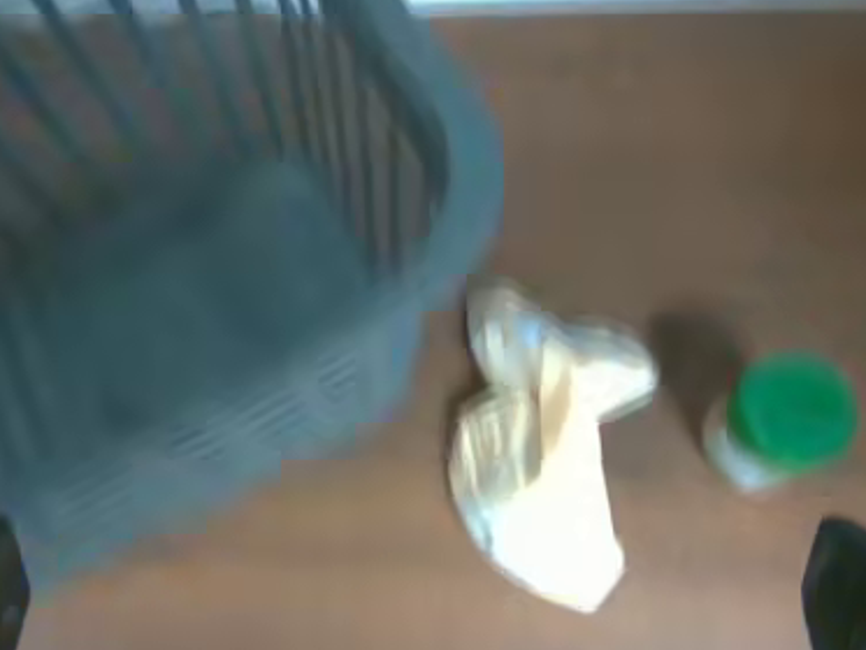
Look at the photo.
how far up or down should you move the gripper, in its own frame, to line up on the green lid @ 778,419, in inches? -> 7.1 inches down
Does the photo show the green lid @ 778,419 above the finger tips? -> Yes
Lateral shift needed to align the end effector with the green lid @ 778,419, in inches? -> 7.9 inches to the right
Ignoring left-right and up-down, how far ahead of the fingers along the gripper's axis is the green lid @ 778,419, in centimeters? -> Approx. 28.8 centimeters
